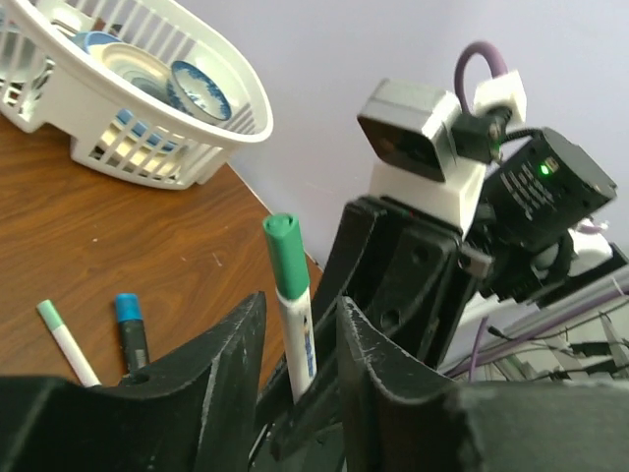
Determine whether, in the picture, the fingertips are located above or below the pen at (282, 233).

below

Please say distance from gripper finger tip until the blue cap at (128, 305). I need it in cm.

35.0

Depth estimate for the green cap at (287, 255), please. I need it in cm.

12.5

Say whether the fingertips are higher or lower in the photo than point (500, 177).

lower

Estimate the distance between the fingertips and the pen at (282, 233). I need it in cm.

3.9

